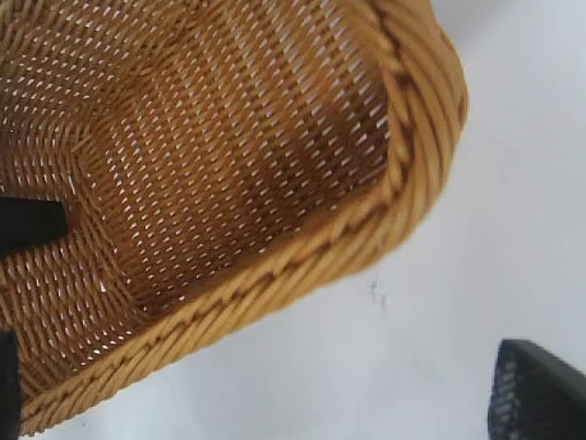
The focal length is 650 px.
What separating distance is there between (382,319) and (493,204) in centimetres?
8.3

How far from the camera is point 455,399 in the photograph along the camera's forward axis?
1.047ft

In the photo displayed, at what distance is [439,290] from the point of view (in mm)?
326

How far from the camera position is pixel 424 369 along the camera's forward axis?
331 mm

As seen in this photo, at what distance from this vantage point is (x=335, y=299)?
368 millimetres

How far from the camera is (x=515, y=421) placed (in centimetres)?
11.5

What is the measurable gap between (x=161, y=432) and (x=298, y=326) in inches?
6.52

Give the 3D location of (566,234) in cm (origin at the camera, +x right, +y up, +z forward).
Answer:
(11.7, -0.6, 28.9)

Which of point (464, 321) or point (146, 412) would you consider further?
point (146, 412)

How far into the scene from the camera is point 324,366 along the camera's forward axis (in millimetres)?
371

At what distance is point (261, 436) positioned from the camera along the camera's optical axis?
403 millimetres

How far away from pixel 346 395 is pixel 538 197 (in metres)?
0.146

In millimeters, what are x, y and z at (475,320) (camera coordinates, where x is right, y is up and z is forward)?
(85, -47, 313)

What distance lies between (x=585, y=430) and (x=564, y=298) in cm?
20.7

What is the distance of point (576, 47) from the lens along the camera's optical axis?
290mm

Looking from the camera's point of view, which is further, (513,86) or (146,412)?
(146,412)
